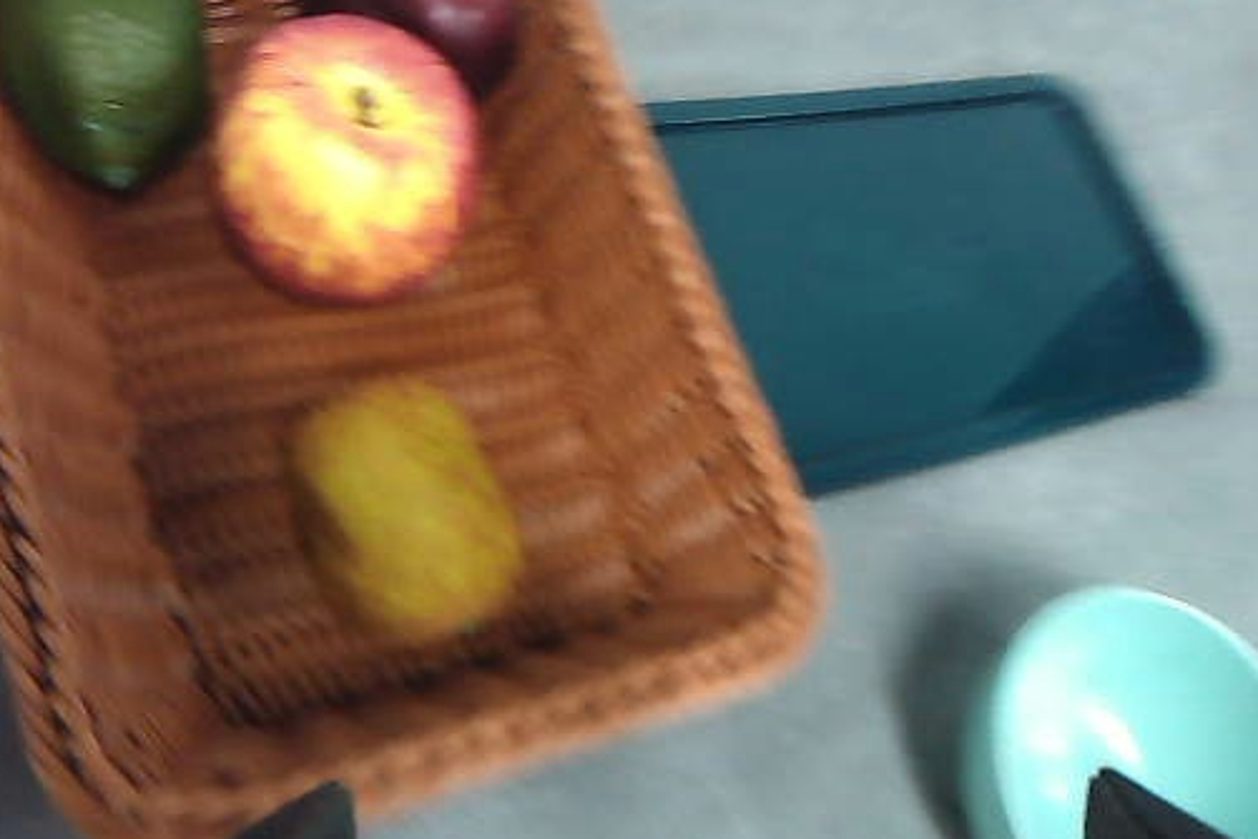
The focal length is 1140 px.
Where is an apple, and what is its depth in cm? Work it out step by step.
Position in the image: (345, 136)
Endpoints: (346, 16), (346, 300)
Span in pixels = 300 − 16 = 284 px
Physical span ≈ 7.5 cm
Distance = focal length × physical span / span in pixels = 1140 × 7.5 / 284 = 30.1 cm
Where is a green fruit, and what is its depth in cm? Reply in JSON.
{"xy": [94, 6], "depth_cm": 29.8}
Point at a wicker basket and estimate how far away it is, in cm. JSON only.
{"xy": [121, 375], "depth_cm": 32.0}
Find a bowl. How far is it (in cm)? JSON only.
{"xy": [1121, 676], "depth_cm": 40.7}
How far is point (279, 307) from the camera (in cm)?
34.5
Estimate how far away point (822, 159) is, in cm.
45.7
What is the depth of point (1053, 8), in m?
0.549
